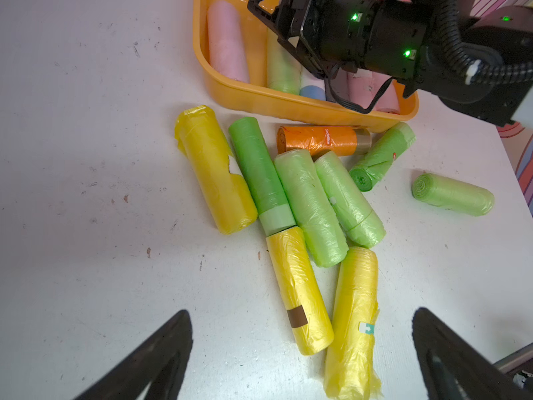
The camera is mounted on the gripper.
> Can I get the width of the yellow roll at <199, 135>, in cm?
4.7 centimeters
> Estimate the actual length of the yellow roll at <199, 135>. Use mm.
143 millimeters
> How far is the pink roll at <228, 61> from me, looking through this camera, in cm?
29.4 centimeters
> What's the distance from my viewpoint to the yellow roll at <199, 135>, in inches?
10.1 inches
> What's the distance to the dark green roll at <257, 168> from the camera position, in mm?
279 millimeters
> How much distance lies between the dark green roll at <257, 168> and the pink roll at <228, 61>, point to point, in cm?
14.0 centimeters
